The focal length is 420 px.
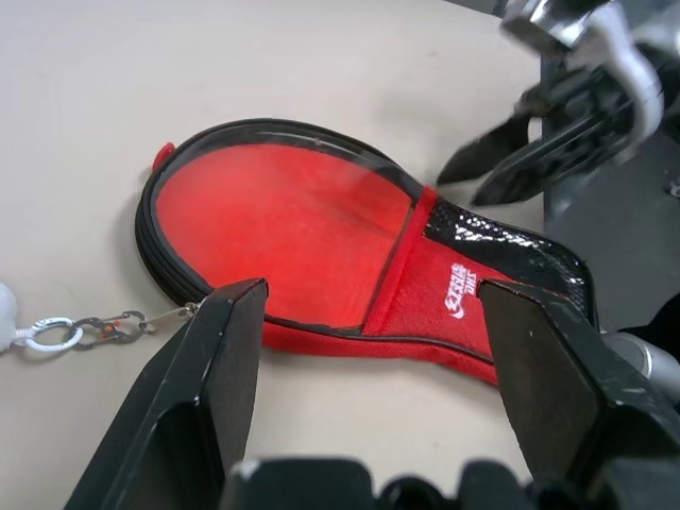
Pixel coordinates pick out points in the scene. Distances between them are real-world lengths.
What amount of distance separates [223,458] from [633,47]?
10.64 inches

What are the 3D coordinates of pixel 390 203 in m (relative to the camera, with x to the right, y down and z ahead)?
(0.033, -0.036, 0.273)

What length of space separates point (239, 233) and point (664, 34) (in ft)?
0.825

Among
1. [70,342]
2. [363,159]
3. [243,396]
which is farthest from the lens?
[363,159]

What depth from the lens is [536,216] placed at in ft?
1.035

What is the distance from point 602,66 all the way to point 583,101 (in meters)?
0.019

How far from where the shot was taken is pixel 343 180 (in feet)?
0.916

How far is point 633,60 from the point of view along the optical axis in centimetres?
21.1

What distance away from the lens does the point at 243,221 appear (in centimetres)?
23.4

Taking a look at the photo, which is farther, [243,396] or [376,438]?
[376,438]

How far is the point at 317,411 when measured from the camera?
0.607ft

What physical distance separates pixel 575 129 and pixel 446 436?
0.553ft

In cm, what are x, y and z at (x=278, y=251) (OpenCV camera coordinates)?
(-3.3, -0.4, 22.8)

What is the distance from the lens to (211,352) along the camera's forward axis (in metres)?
0.067

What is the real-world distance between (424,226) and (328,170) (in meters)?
0.075

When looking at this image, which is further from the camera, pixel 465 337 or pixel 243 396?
pixel 465 337

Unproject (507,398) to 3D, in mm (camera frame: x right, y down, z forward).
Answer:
(35, 30, 88)

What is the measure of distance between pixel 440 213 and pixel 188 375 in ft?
0.737

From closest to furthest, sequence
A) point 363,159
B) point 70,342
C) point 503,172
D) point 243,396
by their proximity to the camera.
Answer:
point 243,396 < point 70,342 < point 503,172 < point 363,159

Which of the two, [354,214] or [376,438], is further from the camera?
[354,214]

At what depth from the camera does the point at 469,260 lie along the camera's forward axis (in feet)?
0.820

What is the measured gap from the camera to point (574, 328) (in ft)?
0.233

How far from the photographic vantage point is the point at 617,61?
213 millimetres
